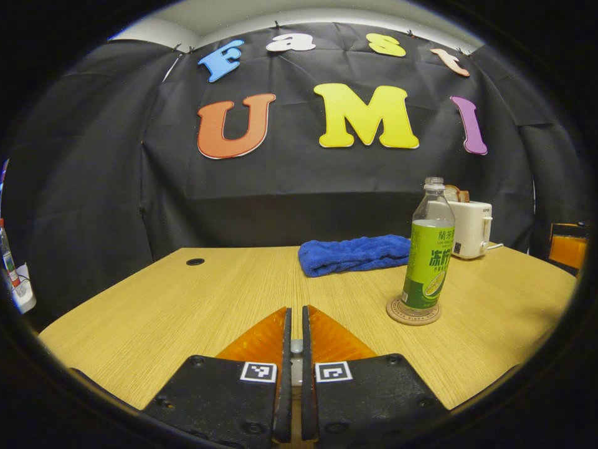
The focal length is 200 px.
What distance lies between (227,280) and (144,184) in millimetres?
551

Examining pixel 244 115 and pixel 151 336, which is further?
pixel 244 115

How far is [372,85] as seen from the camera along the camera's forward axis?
0.478m

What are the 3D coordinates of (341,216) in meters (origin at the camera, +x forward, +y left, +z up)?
(0.550, -0.120, 0.025)

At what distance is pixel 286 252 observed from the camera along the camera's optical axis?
0.534 meters

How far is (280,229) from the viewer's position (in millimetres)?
574

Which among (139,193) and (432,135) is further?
(139,193)

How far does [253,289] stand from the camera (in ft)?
1.089

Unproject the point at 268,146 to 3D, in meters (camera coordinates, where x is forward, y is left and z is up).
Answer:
(0.544, 0.090, 0.266)

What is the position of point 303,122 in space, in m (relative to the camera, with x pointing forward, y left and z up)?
(0.530, -0.016, 0.354)

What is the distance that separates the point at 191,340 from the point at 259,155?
0.544 metres

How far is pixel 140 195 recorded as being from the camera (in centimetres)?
54.3

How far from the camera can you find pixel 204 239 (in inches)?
23.94

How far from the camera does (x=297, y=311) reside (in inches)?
10.20

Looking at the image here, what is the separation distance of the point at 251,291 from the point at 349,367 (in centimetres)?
28.6

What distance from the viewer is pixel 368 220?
54.7cm

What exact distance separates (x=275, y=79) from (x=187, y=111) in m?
0.354

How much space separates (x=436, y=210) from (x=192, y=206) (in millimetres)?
642

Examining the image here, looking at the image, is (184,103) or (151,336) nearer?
(151,336)

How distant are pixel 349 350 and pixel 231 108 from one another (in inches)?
29.66

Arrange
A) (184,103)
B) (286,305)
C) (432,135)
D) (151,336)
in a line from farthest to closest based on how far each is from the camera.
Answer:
(184,103) → (432,135) → (286,305) → (151,336)

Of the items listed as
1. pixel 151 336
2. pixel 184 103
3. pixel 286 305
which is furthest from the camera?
pixel 184 103

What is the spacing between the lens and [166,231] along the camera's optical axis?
607 mm
